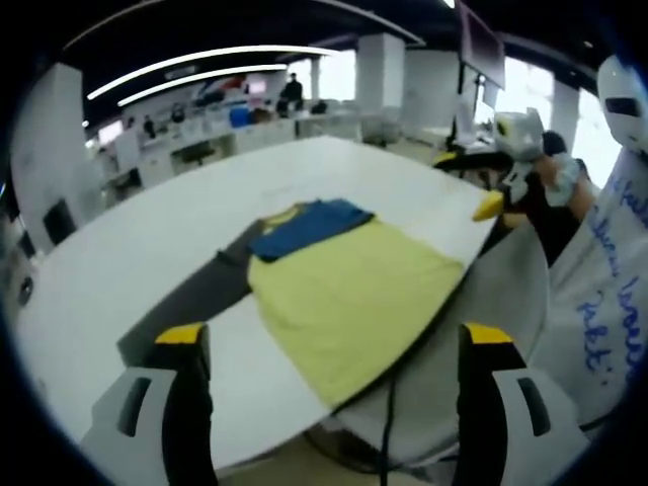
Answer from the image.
### How far apart, point to point, are pixel [176, 276] and pixel [442, 313]?
A. 1.199 metres B. 0.799 metres C. 0.355 metres D. 0.533 metres
D

### Given pixel [456, 140] and pixel [245, 270], return the one farther from the camera.
A. pixel [245, 270] B. pixel [456, 140]
B

### Say which is more distant from the camera: pixel [442, 313] or pixel [336, 226].
A. pixel [442, 313] B. pixel [336, 226]
B

### Looking at this photo, what's the depth of pixel [207, 199]?
A. 0.332 metres B. 0.090 metres C. 0.173 metres D. 0.640 metres
D

### Is pixel [231, 344] or pixel [176, 276] the nearer one?
A. pixel [176, 276] B. pixel [231, 344]
B

### Please determine how far apart pixel [336, 226] and pixel [245, 270] are.
A. 0.137 metres B. 0.231 metres C. 0.390 metres D. 0.658 metres
B

